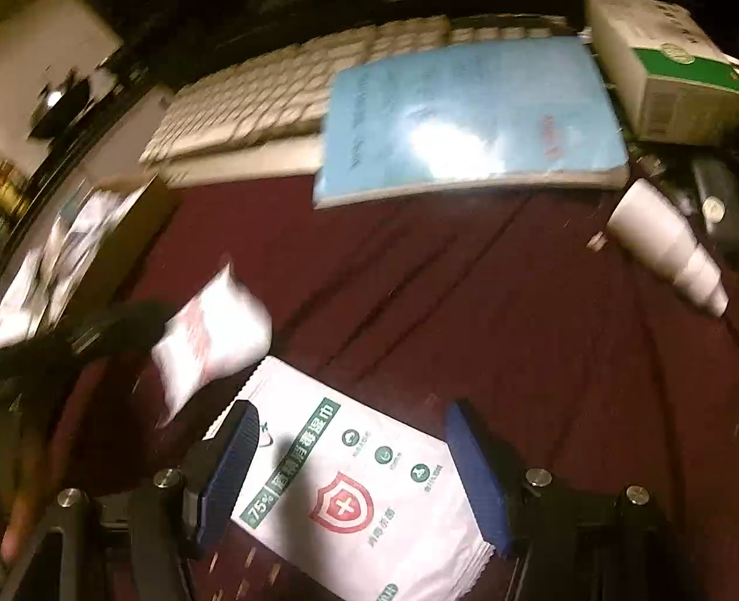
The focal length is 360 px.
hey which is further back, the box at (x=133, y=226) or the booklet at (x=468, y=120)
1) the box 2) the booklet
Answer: 1
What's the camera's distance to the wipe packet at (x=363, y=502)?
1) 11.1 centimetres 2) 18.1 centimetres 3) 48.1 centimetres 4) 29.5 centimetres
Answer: 1
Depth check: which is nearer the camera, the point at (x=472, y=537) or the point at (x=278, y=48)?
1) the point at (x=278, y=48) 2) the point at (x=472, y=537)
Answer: 2
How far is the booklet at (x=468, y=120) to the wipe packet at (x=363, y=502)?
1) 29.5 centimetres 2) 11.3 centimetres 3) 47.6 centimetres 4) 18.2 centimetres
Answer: 4
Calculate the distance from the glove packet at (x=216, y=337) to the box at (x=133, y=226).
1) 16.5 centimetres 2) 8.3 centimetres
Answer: 1
